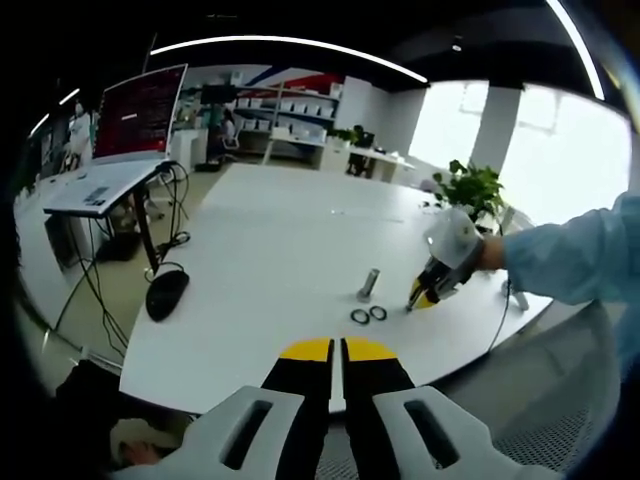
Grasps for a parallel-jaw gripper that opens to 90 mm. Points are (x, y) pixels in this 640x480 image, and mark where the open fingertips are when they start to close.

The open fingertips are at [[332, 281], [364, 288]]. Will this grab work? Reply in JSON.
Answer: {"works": false, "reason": "misses"}

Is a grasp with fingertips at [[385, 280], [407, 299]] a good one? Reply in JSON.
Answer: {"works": false, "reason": "misses"}

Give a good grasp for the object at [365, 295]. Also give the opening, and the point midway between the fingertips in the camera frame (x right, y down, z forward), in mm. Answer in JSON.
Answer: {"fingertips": [[358, 280], [381, 286]], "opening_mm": 44, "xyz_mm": [67, 75, 385]}

